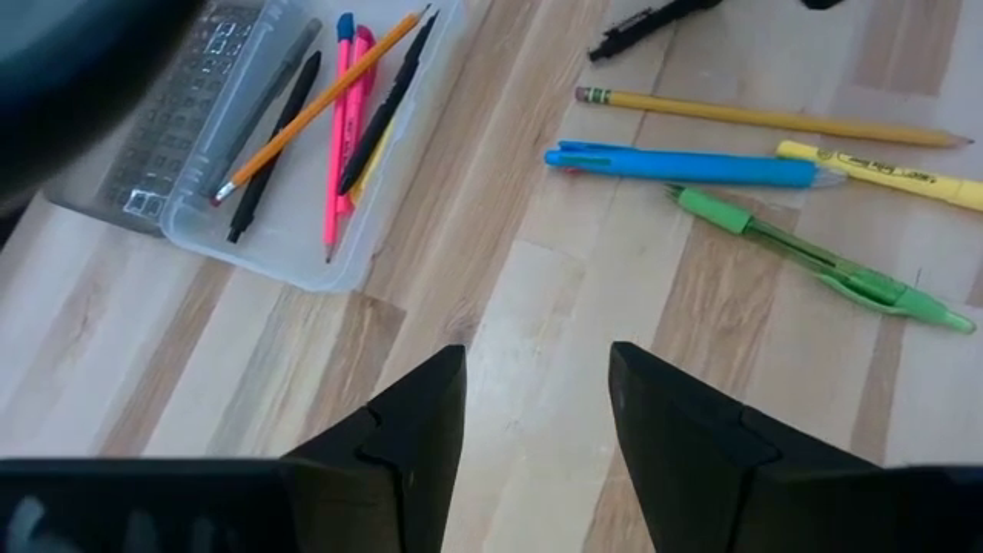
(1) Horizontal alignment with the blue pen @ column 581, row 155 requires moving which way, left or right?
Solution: Right
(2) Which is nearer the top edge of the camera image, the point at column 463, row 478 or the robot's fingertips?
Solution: The robot's fingertips
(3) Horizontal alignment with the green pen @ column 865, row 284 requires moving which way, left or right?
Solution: Right
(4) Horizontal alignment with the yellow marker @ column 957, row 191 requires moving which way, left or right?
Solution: Right
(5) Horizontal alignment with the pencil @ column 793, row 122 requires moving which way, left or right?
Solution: Right
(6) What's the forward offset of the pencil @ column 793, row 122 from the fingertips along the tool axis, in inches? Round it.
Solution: About 7 in
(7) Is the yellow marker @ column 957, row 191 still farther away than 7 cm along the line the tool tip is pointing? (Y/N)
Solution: Y
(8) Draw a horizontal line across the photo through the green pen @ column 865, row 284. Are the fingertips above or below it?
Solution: Below
